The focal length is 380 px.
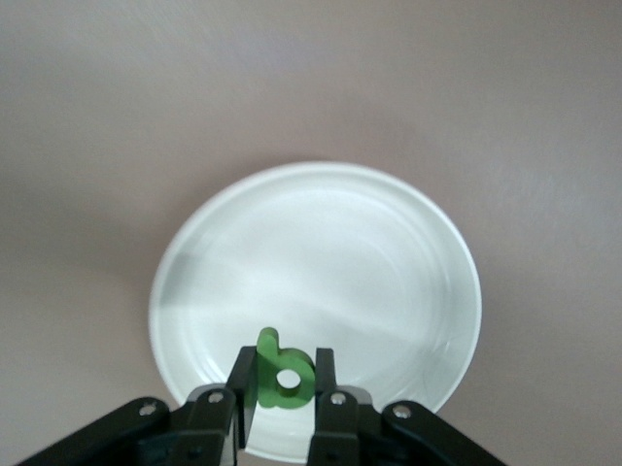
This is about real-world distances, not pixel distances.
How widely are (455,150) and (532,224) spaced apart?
7.3 cm

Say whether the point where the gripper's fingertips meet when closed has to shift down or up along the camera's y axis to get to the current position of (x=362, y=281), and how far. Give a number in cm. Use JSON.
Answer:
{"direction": "up", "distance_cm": 3.0}

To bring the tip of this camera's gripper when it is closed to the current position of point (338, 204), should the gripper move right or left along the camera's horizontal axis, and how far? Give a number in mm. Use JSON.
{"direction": "right", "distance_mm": 26}

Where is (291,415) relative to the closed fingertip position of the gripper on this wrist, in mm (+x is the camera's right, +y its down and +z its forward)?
(-5, 64, 93)

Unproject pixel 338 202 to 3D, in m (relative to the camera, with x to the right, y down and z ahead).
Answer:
(0.015, -0.019, 0.222)

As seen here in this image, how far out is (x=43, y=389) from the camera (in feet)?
0.825

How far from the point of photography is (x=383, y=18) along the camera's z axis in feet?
0.679

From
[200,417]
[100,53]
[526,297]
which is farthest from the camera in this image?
[526,297]

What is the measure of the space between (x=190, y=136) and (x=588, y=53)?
237 mm

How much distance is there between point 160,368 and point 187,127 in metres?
0.144

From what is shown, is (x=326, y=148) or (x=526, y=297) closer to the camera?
(x=326, y=148)

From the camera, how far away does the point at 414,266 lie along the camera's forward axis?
23.5cm

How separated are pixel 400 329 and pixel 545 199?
0.410 feet

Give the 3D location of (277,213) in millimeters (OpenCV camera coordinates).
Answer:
(-21, -13, 221)

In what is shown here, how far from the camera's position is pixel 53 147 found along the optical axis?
213mm

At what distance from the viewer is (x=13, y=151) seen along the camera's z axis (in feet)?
0.697

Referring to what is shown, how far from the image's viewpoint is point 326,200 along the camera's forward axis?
221 mm

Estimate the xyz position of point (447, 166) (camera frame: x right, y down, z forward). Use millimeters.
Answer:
(82, -42, 230)

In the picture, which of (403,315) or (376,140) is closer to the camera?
(376,140)

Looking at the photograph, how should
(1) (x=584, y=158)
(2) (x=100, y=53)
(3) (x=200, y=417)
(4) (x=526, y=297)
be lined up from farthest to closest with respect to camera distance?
(4) (x=526, y=297) > (1) (x=584, y=158) > (2) (x=100, y=53) > (3) (x=200, y=417)

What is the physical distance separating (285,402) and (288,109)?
15.4cm

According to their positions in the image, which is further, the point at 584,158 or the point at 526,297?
the point at 526,297

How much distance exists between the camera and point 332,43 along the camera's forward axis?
8.21 inches

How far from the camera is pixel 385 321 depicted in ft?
0.808

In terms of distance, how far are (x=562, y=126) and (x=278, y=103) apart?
0.173m

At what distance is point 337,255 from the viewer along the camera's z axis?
23.3cm

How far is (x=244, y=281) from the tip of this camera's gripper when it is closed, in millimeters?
82
